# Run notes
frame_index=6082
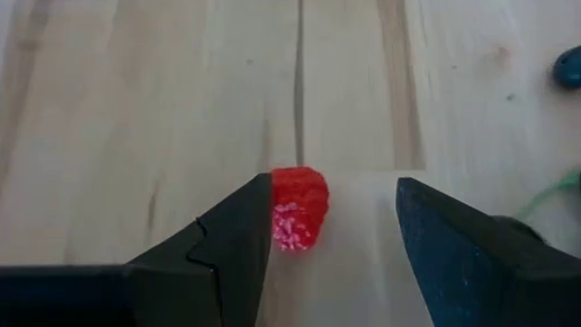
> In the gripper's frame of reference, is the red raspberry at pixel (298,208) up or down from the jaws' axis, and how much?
Down 0.6 centimetres
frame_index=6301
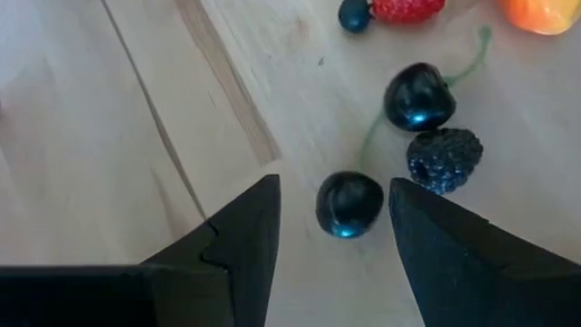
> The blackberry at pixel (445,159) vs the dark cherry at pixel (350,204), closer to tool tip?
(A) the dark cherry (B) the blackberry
A
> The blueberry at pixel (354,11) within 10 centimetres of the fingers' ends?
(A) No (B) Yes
B
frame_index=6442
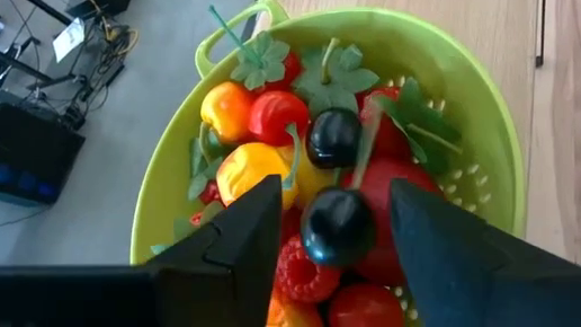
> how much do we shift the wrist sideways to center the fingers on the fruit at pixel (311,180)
Left 0.7 centimetres
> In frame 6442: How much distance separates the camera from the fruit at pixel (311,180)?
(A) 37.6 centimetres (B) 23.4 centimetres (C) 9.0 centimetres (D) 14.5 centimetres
D
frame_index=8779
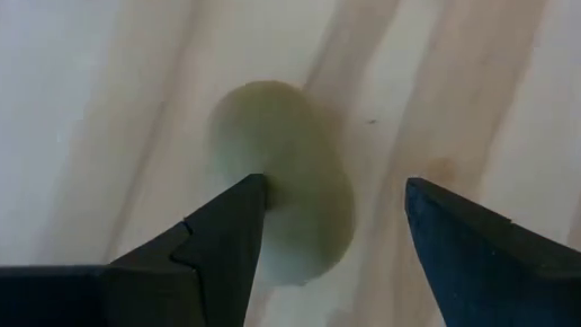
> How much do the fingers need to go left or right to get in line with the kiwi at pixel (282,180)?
Left 1.6 centimetres
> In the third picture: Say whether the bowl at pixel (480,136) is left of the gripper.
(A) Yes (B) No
B
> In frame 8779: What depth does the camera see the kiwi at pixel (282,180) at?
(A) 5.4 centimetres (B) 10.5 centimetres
B
